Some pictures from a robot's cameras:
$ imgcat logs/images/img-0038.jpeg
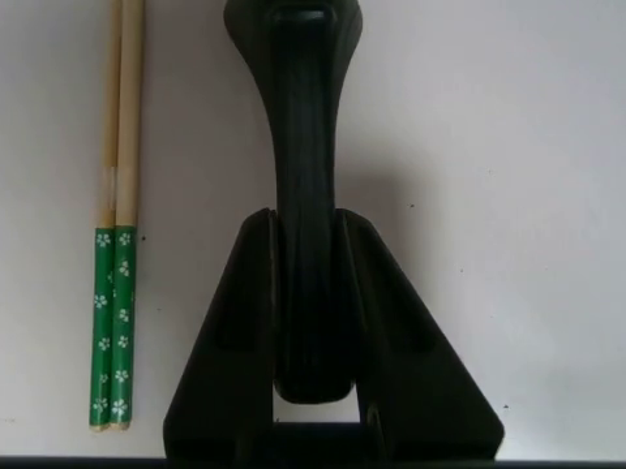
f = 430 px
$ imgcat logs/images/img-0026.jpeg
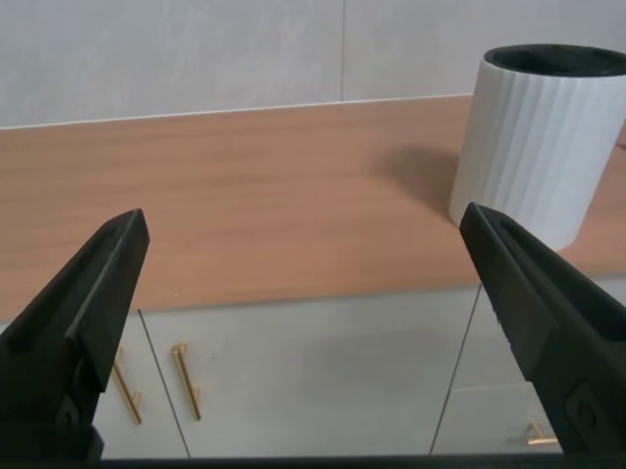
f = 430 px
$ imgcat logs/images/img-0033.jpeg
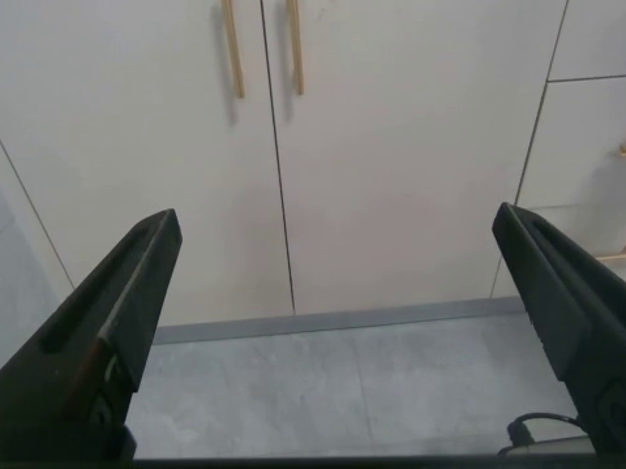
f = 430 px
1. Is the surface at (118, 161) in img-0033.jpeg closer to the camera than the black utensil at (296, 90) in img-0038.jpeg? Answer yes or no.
no
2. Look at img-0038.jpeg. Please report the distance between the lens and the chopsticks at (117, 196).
6.3in
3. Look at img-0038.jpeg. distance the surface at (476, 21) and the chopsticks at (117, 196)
6.1in
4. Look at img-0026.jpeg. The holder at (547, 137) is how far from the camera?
17.5in
